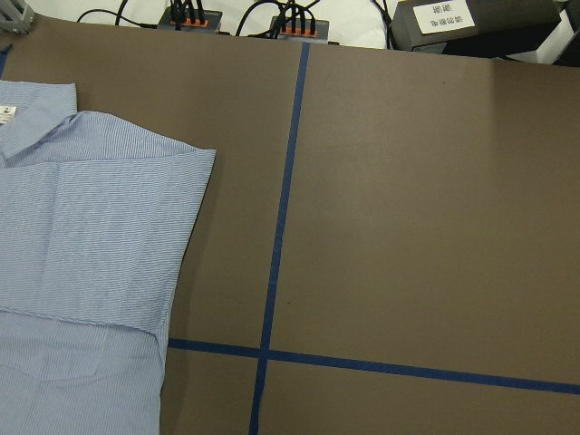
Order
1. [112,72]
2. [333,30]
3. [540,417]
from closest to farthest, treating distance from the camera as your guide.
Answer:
1. [540,417]
2. [112,72]
3. [333,30]

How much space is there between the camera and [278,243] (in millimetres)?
489

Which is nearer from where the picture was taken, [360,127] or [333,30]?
[360,127]

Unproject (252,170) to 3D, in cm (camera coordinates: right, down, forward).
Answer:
(-4.8, -5.6, 51.4)

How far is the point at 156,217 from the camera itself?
49.4 cm

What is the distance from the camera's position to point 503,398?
1.451 ft

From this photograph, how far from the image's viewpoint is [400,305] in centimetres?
46.9

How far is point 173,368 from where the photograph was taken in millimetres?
452

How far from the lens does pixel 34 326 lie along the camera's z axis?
46.2 centimetres

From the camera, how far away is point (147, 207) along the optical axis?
0.50 meters

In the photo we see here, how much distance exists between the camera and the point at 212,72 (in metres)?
0.55

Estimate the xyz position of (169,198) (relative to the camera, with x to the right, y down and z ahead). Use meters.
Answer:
(-0.146, -0.021, 0.500)

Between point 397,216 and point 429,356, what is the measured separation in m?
0.16

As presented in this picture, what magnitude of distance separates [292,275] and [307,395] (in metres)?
0.13

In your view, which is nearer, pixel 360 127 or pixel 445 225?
pixel 445 225

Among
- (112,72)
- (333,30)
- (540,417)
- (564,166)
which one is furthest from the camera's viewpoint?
(333,30)

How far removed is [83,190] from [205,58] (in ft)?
0.76

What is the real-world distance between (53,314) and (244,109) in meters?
0.33

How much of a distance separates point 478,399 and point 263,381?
0.23 m

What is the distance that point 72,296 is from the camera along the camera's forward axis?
1.541ft

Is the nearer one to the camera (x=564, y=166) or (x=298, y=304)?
(x=298, y=304)

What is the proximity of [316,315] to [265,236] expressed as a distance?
0.353ft

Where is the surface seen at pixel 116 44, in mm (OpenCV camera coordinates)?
(-235, -230, 562)
